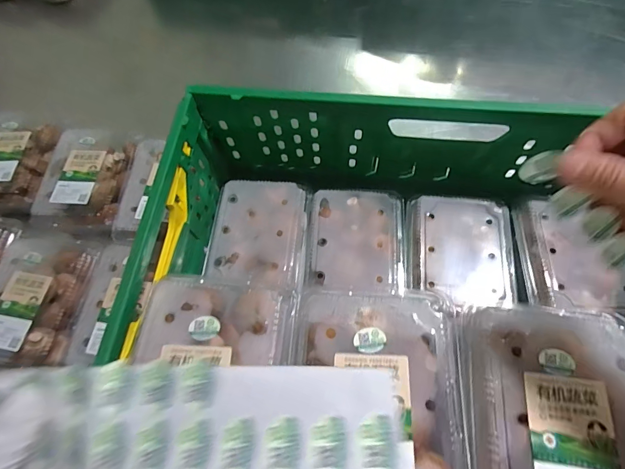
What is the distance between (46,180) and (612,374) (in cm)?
68.9

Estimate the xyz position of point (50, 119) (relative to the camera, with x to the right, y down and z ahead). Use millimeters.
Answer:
(-417, -185, 584)

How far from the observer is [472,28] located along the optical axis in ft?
2.41

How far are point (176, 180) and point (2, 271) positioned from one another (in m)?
0.30

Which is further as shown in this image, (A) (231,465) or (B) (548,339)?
(B) (548,339)

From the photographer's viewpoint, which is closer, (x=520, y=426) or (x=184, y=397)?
(x=184, y=397)

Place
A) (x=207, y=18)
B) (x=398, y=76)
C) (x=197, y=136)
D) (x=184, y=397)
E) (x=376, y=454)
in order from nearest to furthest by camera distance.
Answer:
(x=376, y=454)
(x=184, y=397)
(x=197, y=136)
(x=398, y=76)
(x=207, y=18)

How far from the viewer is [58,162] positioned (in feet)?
1.82

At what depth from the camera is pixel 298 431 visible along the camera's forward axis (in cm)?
17.7

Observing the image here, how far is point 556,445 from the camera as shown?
0.26 metres

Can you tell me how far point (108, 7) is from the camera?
859 millimetres

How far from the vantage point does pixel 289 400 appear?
7.19 inches

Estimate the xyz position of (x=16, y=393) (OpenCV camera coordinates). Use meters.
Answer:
(-0.144, 0.076, 0.189)

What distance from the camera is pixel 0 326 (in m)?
0.47

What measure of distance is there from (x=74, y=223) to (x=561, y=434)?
65.3 centimetres

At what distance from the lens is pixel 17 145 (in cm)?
56.4

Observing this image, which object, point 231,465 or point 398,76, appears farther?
point 398,76

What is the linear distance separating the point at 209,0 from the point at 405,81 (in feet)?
1.71

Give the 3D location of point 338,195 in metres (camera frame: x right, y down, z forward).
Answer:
(0.036, -0.054, 0.502)

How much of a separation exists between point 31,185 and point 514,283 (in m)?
0.69

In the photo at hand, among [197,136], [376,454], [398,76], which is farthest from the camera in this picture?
[398,76]

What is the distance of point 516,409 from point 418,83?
1.858 feet

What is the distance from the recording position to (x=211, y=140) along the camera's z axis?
1.558ft
